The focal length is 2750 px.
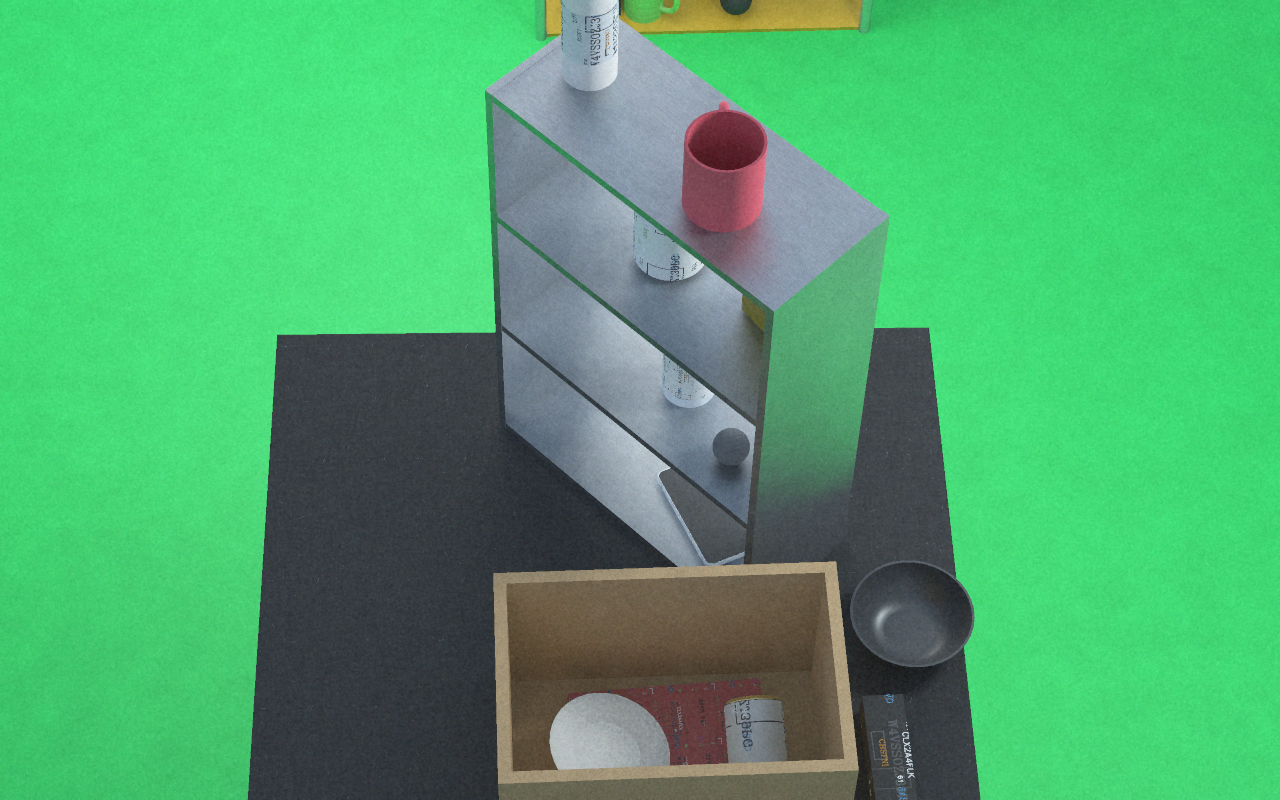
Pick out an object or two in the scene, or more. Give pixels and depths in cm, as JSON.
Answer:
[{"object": "plate", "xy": [606, 734], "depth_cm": 311.5}, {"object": "ball", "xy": [731, 446], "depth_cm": 309.6}]

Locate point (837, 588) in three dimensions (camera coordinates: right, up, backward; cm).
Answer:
(21.8, -20.8, -302.6)

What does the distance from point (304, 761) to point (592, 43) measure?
35.33 inches

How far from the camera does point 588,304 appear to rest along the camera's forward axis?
325.9cm

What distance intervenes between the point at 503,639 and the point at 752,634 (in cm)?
31.9

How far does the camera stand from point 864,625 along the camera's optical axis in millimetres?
3234

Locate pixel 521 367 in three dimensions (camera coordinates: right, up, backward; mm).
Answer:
(-144, 40, -3344)

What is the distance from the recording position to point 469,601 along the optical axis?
326.5cm

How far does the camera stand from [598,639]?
10.272 feet

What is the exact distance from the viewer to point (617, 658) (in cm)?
316.8

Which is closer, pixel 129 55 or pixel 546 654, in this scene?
pixel 546 654

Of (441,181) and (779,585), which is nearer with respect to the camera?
(779,585)

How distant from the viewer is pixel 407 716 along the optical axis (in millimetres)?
3174

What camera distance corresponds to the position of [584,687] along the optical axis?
10.487 feet

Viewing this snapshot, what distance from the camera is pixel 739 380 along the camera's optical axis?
116.07 inches

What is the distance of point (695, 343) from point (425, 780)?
60.0cm

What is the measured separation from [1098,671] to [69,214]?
1837 mm

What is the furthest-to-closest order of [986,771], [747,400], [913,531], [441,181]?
[441,181] → [986,771] → [913,531] → [747,400]
